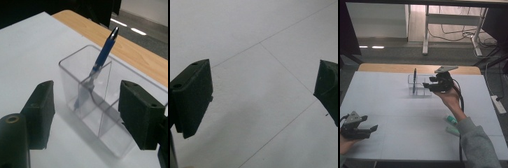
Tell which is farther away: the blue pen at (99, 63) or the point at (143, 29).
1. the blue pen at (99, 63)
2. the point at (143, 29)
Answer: 2
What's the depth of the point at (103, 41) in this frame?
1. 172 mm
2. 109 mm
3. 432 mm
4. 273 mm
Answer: 3
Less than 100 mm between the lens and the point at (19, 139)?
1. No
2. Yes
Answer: 2
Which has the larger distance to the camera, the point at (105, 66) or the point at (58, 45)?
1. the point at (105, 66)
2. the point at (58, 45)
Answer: 2
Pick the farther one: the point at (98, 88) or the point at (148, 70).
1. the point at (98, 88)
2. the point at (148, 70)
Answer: 2
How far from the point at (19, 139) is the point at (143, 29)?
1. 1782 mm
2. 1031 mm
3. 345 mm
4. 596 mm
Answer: 1
